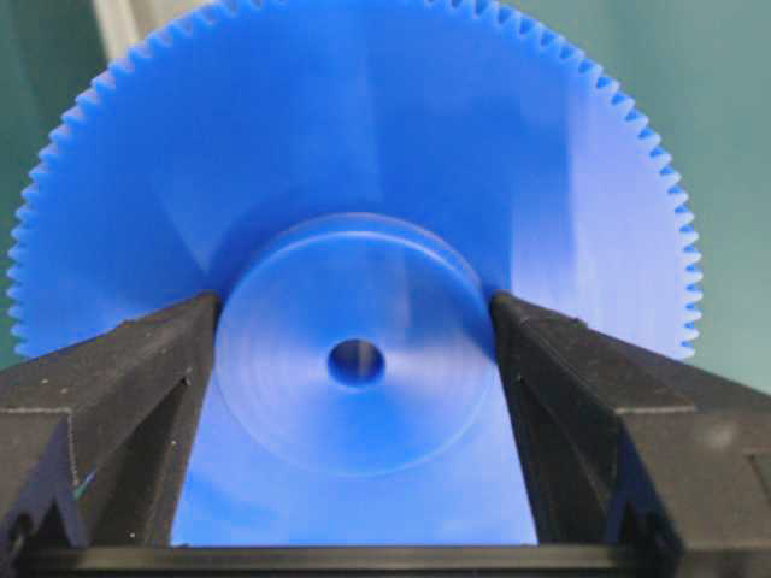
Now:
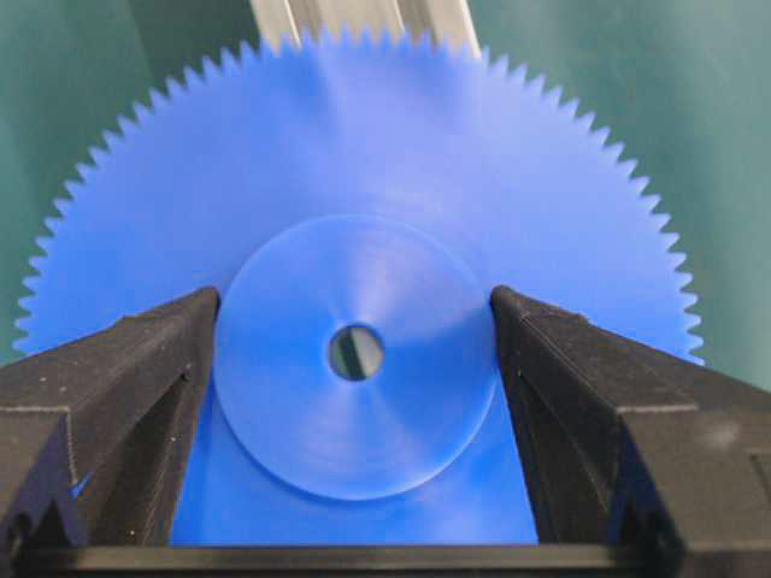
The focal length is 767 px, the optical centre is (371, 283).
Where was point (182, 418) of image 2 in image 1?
on the gripper
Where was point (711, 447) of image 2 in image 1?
on the gripper
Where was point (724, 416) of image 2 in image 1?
on the gripper
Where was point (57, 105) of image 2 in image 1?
out of view
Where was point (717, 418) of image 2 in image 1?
on the gripper
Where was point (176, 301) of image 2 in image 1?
moved
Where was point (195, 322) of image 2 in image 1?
on the gripper
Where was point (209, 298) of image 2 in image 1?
moved
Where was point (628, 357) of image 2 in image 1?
on the gripper
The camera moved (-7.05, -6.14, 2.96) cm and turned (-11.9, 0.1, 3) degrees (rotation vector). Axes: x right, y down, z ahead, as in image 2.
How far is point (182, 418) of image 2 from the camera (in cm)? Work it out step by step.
In image 1: it moves with the camera, so can't triangulate
Estimated depth ≈ 14.9 cm
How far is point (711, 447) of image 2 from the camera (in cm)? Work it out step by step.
In image 1: it moves with the camera, so can't triangulate
Estimated depth ≈ 8.9 cm
